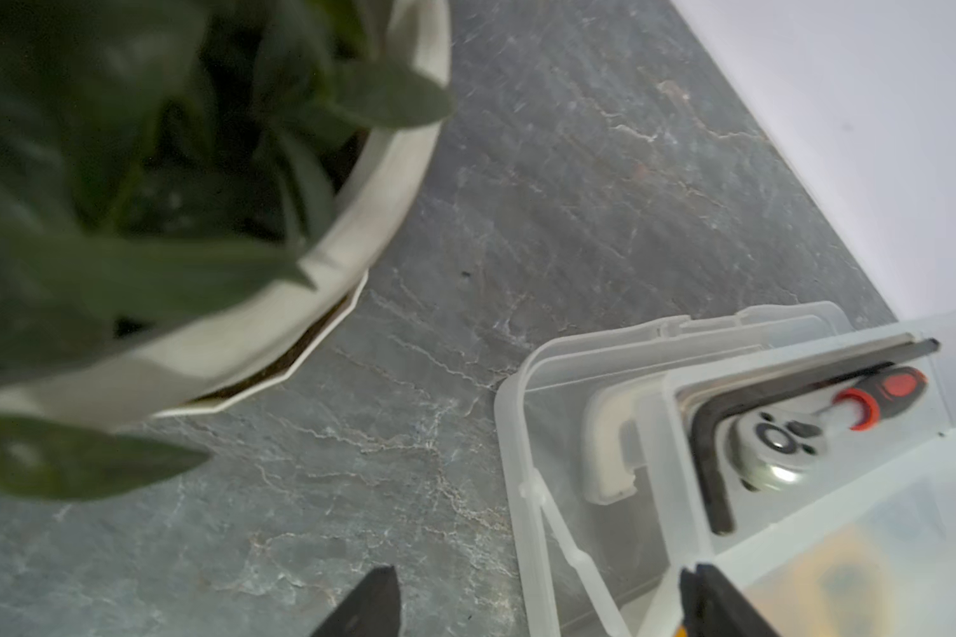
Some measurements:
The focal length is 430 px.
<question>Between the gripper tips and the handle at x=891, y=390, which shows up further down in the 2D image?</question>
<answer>The gripper tips are further down in the 2D image.</answer>
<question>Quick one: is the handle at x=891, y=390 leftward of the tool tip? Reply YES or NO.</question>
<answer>NO</answer>
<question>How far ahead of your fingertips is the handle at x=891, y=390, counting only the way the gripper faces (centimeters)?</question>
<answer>I'd say 10.1 centimeters.</answer>
